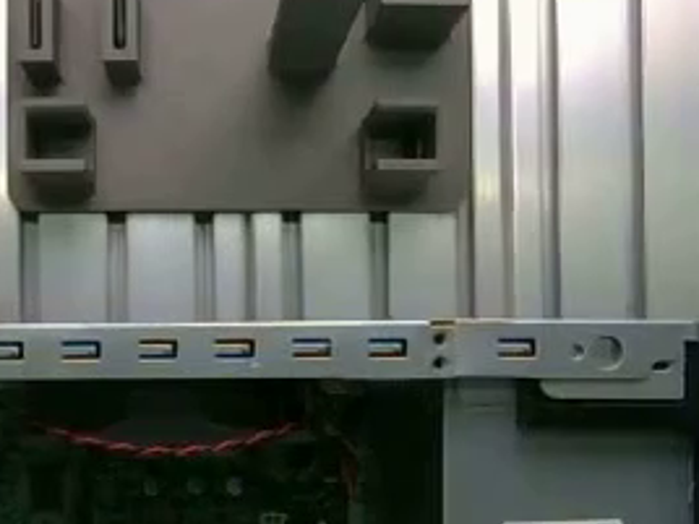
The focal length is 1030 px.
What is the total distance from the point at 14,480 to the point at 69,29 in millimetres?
201

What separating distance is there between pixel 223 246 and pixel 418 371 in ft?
0.613

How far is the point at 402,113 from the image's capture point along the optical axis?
445mm

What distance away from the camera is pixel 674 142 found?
0.505 m

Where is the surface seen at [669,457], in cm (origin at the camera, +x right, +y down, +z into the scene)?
(9.6, 6.0, 32.2)

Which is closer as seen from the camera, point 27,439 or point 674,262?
point 27,439

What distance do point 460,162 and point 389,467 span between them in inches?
6.05

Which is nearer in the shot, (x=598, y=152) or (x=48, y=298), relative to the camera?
(x=48, y=298)

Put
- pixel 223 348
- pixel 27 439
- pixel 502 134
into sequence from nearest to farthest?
pixel 223 348
pixel 27 439
pixel 502 134

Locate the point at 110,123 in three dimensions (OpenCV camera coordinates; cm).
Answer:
(-10.7, -6.1, 46.1)

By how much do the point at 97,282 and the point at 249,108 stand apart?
10.3cm

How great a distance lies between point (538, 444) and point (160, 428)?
115 millimetres

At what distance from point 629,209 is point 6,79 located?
0.290m

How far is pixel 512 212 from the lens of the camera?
1.607ft

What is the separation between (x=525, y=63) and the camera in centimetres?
49.9

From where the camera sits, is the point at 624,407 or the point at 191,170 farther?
the point at 191,170

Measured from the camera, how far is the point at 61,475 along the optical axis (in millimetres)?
430

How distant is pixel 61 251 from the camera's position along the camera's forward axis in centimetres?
45.7

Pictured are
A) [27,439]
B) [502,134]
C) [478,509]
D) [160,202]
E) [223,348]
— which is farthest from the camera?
[502,134]

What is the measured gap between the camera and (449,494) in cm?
31.3

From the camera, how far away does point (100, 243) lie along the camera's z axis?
460 mm

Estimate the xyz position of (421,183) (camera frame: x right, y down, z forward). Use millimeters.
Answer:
(30, -33, 460)

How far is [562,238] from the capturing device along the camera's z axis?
49.1 centimetres
